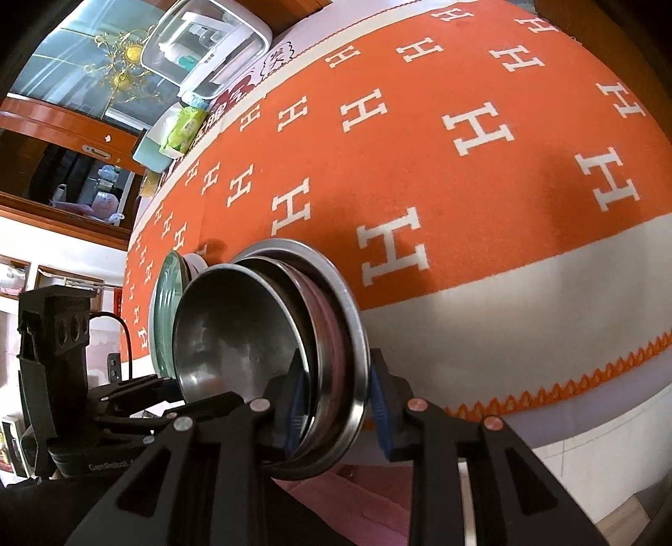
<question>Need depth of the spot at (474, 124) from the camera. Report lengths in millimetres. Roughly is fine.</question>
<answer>141</answer>
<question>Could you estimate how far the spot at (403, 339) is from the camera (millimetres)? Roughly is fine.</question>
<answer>150</answer>
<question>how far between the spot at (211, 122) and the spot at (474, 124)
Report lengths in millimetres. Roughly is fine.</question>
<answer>550</answer>
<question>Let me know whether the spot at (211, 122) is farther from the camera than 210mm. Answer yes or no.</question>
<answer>Yes</answer>
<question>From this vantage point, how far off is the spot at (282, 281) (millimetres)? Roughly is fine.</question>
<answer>112</answer>
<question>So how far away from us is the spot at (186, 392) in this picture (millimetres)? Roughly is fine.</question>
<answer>150</answer>
